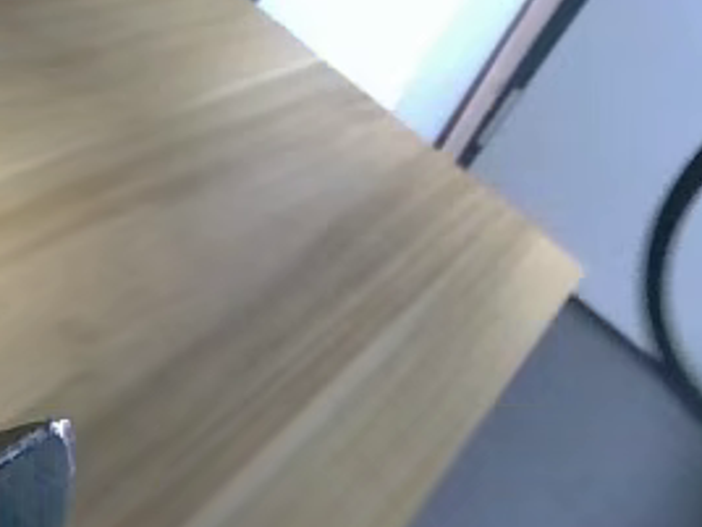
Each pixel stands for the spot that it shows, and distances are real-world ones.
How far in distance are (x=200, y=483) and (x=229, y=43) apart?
12.16 inches

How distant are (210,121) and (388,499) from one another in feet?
0.730

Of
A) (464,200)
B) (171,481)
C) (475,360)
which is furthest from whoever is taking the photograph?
(464,200)

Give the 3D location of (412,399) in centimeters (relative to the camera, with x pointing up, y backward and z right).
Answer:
(-5.4, -40.4, 2.4)

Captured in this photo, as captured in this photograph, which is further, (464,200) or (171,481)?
(464,200)

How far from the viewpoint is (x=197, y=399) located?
0.349 m

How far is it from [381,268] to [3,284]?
185 millimetres

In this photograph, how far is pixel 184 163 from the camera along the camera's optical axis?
0.457m

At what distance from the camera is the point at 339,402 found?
38.5 centimetres

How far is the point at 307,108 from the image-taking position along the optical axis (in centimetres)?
55.8

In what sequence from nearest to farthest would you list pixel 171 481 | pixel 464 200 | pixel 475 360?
pixel 171 481
pixel 475 360
pixel 464 200

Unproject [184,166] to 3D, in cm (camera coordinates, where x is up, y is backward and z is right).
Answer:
(4.1, -45.5, -7.3)

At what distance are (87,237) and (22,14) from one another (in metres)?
0.140

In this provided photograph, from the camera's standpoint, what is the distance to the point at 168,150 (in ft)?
1.498

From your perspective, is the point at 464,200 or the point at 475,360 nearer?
the point at 475,360

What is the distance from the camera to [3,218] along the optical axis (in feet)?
1.207

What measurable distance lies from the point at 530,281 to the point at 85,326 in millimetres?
263

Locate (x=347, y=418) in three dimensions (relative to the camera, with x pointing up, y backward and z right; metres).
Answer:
(-0.058, -0.379, -0.002)

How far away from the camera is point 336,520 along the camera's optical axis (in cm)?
33.0

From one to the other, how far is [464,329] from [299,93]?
174mm

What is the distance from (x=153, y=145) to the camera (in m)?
0.454

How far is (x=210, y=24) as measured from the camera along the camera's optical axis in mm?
569
